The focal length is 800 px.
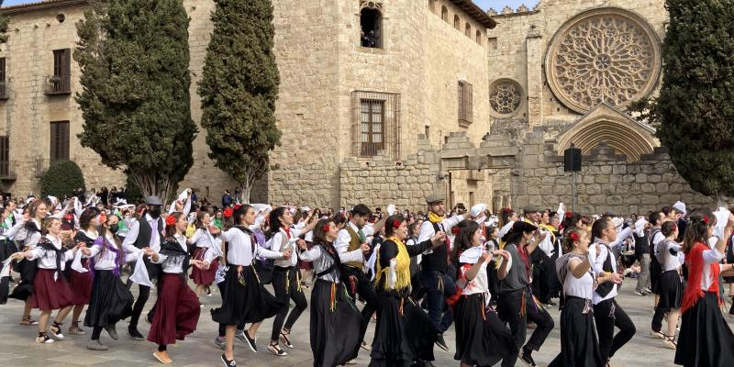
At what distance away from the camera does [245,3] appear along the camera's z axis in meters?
24.2

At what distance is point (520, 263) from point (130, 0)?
62.4 ft

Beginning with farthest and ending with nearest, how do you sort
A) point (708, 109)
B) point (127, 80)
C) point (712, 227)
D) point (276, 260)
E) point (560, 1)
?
1. point (560, 1)
2. point (127, 80)
3. point (708, 109)
4. point (276, 260)
5. point (712, 227)

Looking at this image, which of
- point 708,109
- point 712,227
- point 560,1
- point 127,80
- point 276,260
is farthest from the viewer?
point 560,1

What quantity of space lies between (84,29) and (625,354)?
20.7 meters

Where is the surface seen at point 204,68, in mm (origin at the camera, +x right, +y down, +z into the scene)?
(-4971, -3515, 24359)

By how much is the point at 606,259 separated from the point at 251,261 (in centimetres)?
383

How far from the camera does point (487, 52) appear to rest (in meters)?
39.4

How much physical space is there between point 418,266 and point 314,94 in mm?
15067

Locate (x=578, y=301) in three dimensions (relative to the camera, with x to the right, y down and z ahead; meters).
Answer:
(1.96, 1.09, 7.41)

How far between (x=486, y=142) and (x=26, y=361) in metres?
17.8

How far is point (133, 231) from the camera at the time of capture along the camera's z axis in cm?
1004

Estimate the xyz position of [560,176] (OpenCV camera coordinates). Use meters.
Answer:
(5.70, -0.20, 23.53)

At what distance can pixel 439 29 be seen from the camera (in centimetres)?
3106

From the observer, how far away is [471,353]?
300 inches

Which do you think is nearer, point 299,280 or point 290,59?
point 299,280

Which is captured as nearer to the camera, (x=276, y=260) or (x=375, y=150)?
(x=276, y=260)

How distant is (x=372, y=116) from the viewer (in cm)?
2700

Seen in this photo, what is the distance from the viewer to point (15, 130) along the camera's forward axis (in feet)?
108

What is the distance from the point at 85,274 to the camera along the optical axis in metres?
10.6

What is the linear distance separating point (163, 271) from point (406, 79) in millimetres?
19253

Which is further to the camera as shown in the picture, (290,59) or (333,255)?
(290,59)

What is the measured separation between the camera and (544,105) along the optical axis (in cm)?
4094
